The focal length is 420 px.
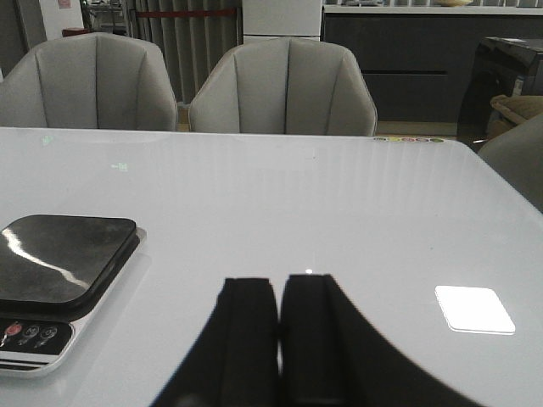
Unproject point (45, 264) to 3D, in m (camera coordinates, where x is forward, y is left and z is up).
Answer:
(0.383, 0.203, -0.065)

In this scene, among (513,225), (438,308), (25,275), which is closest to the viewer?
(25,275)

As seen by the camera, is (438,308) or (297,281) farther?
(438,308)

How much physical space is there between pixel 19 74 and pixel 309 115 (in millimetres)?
774

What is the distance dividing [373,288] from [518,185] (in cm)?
45.4

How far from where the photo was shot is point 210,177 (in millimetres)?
674

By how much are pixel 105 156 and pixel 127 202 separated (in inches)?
8.36

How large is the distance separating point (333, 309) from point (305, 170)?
0.613 metres

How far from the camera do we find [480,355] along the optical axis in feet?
1.128

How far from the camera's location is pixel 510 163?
0.731 meters

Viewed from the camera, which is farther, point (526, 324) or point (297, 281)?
point (526, 324)

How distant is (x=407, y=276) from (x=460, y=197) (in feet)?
0.762

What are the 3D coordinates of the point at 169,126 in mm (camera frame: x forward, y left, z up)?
(1083, 258, 173)

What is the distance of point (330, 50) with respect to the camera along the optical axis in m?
1.124

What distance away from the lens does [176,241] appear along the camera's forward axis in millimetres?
494

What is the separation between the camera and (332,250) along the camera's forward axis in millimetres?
482

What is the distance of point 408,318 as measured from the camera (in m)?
0.382

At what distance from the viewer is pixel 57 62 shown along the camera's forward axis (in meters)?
1.151

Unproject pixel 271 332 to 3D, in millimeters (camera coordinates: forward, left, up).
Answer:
(92, -1, -31)

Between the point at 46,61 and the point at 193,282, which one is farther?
the point at 46,61

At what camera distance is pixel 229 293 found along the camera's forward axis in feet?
0.356

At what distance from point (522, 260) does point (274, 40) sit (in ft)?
2.951

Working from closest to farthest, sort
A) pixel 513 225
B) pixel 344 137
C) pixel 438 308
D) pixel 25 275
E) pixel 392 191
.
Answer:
pixel 25 275 < pixel 438 308 < pixel 513 225 < pixel 392 191 < pixel 344 137
